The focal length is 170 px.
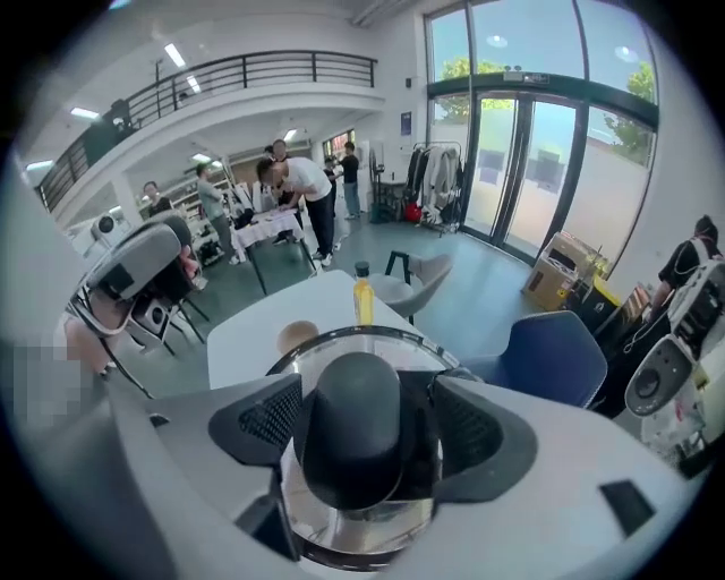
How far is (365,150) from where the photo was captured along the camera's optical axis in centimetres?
380.2

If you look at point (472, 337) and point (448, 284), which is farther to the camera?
point (448, 284)

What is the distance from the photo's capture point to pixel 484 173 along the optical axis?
238.4 cm

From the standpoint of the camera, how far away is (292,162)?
1494 mm

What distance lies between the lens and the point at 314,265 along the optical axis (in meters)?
2.323

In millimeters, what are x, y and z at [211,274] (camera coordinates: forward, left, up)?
(2456, 2835, 365)

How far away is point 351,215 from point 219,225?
315.6cm

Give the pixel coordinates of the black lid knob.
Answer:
(357, 425)

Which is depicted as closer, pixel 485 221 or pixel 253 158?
pixel 485 221

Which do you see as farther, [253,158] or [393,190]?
[253,158]

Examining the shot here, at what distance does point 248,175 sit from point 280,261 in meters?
6.256

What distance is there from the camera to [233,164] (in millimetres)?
4827

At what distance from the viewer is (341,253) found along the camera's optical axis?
2.833 meters

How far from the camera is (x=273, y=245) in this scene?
315.0 cm

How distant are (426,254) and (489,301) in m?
1.266

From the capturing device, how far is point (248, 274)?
93.13 inches

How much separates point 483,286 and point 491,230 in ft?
5.261

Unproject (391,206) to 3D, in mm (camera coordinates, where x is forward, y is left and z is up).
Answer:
(4047, -586, 2234)
